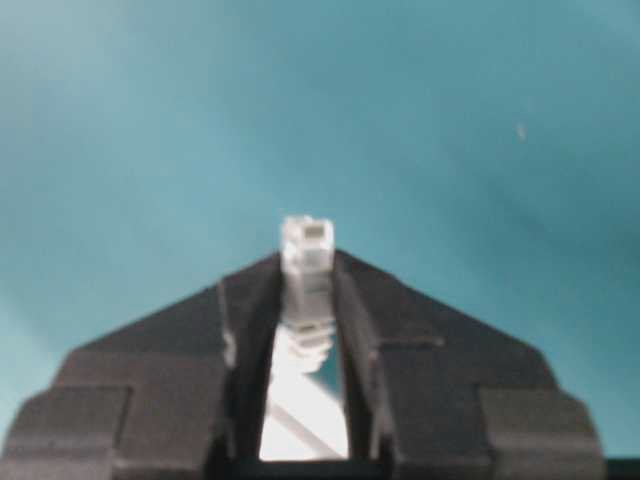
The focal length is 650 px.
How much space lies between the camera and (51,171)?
0.254 meters

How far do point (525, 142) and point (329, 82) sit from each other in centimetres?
7.8

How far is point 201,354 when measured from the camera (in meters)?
0.084

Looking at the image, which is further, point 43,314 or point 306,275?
point 43,314

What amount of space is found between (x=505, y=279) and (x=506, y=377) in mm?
162

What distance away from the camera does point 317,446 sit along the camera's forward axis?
0.695 feet

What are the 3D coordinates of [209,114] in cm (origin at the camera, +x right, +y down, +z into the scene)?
(-4.2, -5.3, 25.5)

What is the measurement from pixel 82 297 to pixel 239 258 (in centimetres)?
6.1

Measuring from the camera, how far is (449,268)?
238mm

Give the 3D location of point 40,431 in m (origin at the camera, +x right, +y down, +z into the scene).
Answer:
(-0.030, 0.020, 0.070)

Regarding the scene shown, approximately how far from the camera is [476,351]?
0.087 metres

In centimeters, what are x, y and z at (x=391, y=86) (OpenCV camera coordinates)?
(2.9, -6.3, 25.1)

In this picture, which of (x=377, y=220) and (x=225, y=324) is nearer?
(x=225, y=324)

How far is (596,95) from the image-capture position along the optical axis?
24.4 centimetres

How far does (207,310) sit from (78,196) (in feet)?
0.559

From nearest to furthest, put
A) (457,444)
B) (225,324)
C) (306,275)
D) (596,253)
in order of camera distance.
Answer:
(457,444) < (225,324) < (306,275) < (596,253)

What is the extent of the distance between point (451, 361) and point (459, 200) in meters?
0.165

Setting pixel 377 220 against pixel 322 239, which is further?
pixel 377 220

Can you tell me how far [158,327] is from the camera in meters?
0.093

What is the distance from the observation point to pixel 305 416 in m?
0.213

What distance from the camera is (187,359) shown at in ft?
0.269

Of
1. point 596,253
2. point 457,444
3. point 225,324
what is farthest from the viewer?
point 596,253

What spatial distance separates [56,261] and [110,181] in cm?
3.7
